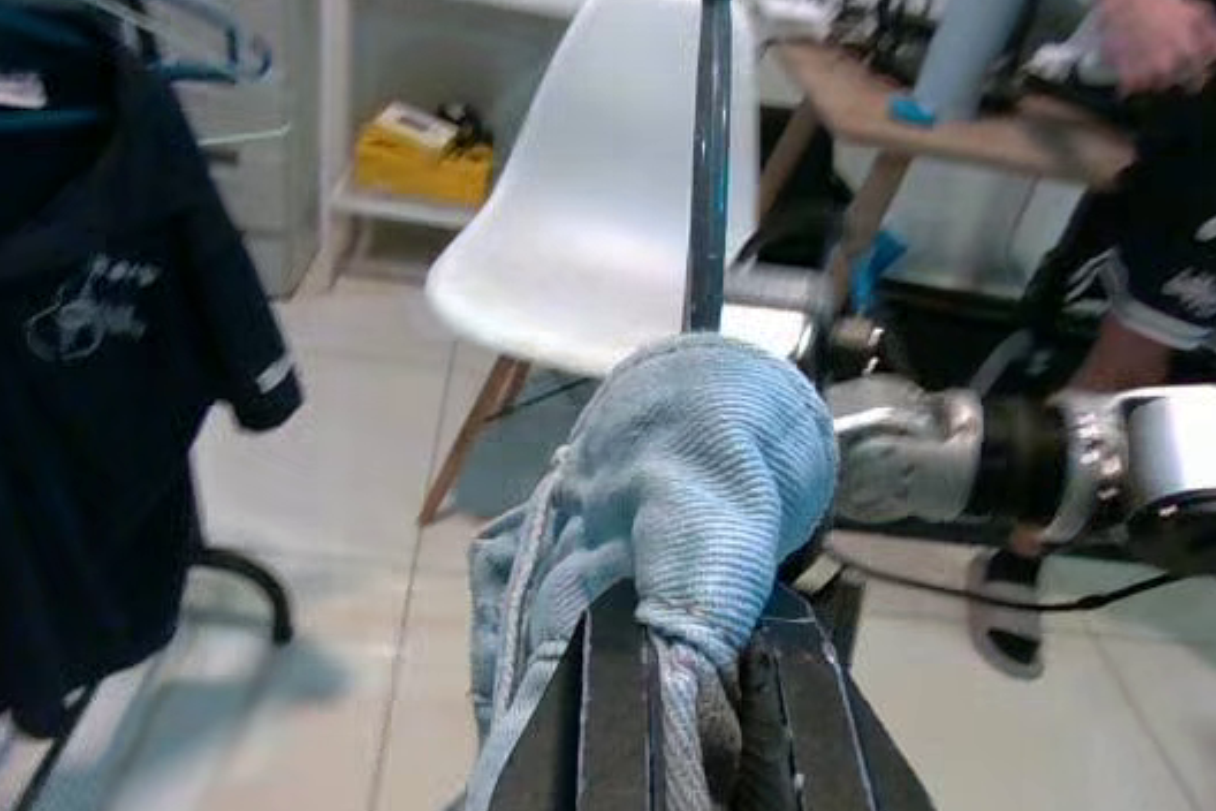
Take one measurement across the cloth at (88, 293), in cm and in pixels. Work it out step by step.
Real size ~ 54.7 cm
Endpoints: (88, 24), (88, 683)
Apparent size = 683 - 24 = 659 px
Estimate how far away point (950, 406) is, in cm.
36.0
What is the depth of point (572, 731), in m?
0.08
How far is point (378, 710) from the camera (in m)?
1.14
